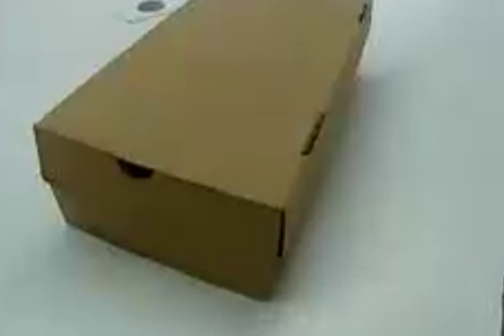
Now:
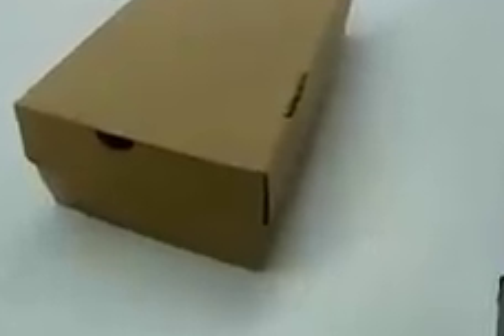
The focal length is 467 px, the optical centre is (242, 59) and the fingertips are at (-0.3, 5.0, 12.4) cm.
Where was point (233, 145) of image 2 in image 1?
[251, 180]
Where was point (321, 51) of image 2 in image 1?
[338, 92]
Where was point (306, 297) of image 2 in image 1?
[313, 329]
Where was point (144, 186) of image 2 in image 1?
[161, 215]
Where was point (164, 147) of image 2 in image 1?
[183, 178]
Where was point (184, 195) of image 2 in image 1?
[201, 225]
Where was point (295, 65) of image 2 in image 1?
[312, 104]
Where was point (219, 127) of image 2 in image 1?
[241, 161]
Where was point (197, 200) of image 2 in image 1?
[214, 230]
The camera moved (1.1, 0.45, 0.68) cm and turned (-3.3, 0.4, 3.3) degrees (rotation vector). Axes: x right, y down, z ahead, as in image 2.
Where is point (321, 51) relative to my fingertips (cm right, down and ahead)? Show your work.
Same point in image 1: (338, 92)
Lens distortion: too large to triangulate
Estimated depth ≈ 31.0 cm
Right of the camera = (x − centre x) × depth / focal length = (321 − 242) × 31.0 / 467 = 5.2 cm
Down from the camera = (y − centre y) × depth / focal length = (51 − 59) × 31.0 / 467 = -0.5 cm
Offset = (right, down, depth) − fingertips = (5.2, -0.5, 31.0) − (-0.3, 5.0, 12.4) = (5.5, -5.5, 18.6) cm
Would closing now pinch that exact spot? no
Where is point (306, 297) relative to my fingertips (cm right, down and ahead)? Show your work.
Same point in image 1: (313, 329)
Lens distortion: too large to triangulate
Estimated depth ≈ 24.0 cm
Right of the camera ≈ 3.6 cm
Down from the camera ≈ 13.5 cm
Offset = (right, down, depth) − fingertips = (3.6, 13.5, 24.0) − (-0.3, 5.0, 12.4) = (3.9, 8.5, 11.6) cm
Would closing now pinch that exact spot? no
